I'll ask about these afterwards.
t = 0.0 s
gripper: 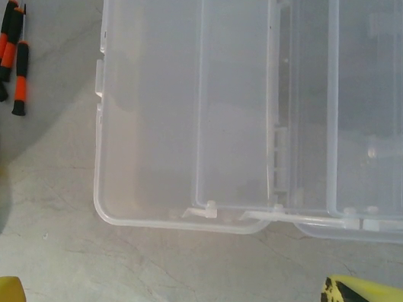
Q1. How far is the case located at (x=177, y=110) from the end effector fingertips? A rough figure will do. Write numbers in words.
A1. twenty-five centimetres

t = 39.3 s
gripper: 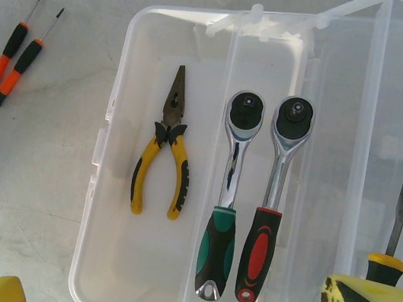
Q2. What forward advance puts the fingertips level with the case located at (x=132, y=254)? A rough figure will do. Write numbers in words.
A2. seventeen centimetres

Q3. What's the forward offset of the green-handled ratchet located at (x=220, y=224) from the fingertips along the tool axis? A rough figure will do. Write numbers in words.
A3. eleven centimetres

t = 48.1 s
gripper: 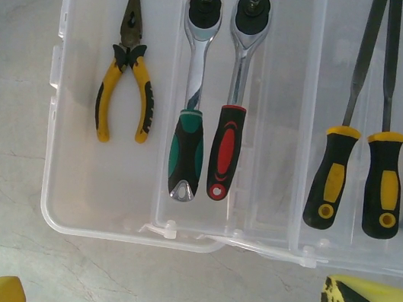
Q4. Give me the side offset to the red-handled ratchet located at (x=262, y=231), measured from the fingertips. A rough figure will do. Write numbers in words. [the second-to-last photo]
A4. six centimetres to the right

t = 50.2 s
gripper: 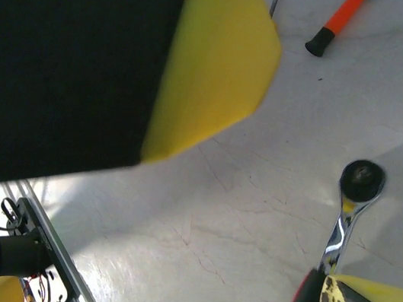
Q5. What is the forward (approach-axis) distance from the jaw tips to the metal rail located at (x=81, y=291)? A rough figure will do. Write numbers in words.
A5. twenty-one centimetres

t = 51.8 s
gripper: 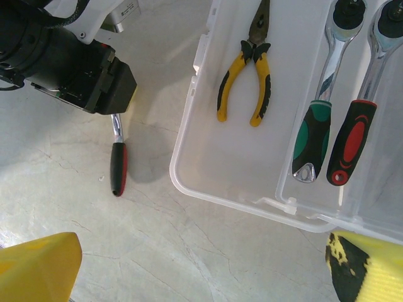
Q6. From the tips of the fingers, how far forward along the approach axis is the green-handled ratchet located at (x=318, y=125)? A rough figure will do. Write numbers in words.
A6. eleven centimetres

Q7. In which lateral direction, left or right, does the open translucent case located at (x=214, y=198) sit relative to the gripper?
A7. right

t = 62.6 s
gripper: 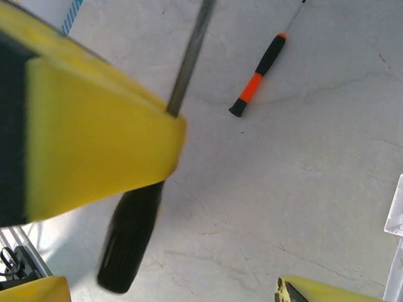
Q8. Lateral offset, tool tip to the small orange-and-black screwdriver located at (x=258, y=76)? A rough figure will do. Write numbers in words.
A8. ten centimetres to the right

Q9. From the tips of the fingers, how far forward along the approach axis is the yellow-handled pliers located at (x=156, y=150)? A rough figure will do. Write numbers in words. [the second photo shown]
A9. twenty-two centimetres

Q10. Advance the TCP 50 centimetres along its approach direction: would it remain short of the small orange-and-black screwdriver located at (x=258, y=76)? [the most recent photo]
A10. nope

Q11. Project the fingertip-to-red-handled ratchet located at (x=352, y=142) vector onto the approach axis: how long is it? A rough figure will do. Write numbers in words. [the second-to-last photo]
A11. ten centimetres

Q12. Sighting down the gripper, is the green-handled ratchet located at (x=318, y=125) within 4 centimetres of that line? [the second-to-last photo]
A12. nope

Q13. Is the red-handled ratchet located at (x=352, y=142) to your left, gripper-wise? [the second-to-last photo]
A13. nope

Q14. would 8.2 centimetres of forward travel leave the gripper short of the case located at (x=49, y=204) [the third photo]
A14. yep

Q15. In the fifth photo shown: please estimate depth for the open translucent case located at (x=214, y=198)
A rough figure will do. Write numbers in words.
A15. twenty-two centimetres

